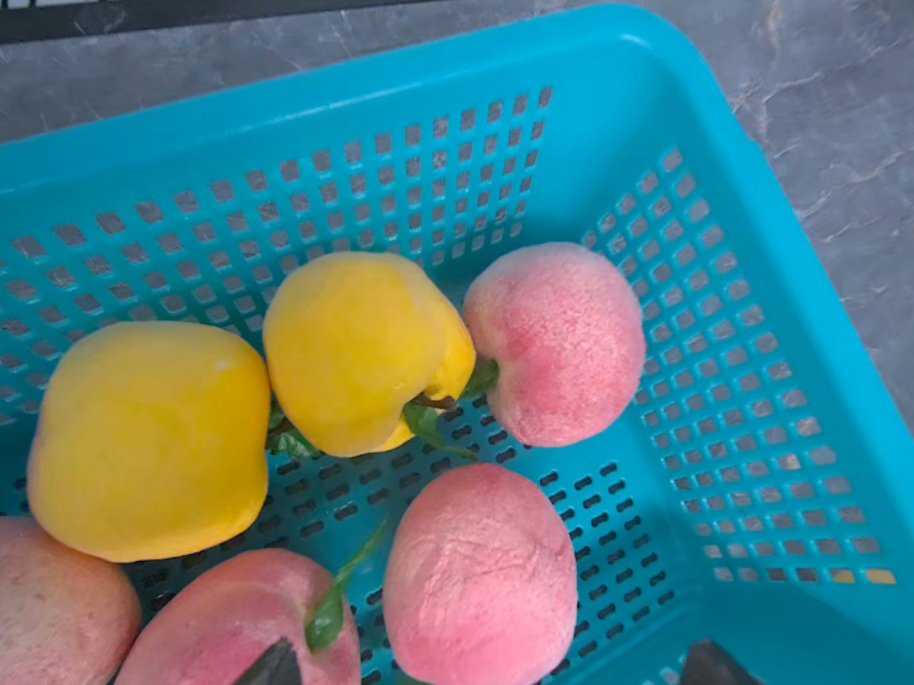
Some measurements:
Operator: With col = int(2 * x / width), which index would the teal basket @ 755,514 get, column 0 or column 1?
Robot: column 1
Operator: If a crop mistakenly cut the part of the teal basket @ 755,514 out of the photo, which half was removed, left or right?
Robot: right
